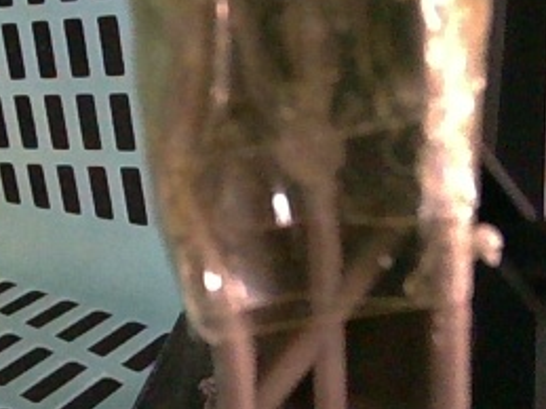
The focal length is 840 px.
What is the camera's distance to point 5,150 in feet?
1.02

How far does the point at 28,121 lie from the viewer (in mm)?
301

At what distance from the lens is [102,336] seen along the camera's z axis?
0.28m

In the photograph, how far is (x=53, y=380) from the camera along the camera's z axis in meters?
0.26

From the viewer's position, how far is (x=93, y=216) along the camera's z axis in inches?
11.68

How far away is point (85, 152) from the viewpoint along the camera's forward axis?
292 mm

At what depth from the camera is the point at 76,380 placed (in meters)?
0.26

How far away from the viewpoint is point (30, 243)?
1.023 ft
